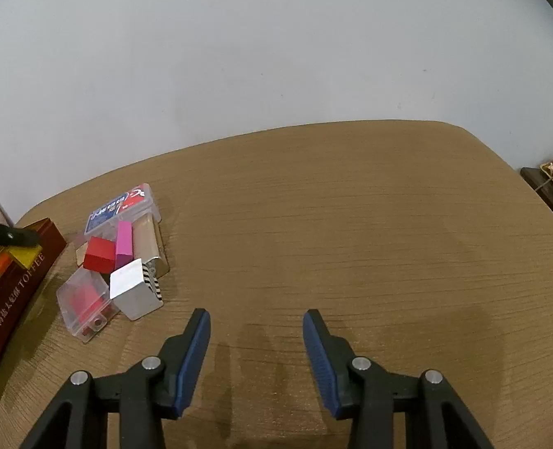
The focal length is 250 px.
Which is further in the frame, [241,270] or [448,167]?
[448,167]

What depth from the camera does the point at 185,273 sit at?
190 millimetres

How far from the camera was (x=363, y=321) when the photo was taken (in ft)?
0.445

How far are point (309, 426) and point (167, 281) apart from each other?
5.91 inches

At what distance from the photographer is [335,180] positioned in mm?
249

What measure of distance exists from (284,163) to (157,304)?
0.683 feet

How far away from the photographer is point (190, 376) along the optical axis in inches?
2.85

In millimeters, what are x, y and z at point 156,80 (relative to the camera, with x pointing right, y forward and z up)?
(-213, 373, 273)

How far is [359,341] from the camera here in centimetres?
12.6

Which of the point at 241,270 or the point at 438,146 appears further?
the point at 438,146

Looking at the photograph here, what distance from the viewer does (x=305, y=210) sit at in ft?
0.725

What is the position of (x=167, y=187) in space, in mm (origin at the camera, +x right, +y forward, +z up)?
(-144, 312, 51)

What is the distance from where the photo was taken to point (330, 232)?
0.195m

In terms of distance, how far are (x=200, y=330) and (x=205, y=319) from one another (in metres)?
0.010

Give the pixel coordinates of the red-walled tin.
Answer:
(14, 292)

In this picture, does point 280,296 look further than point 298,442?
Yes

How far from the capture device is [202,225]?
0.233 m

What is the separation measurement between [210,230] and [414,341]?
0.187 metres
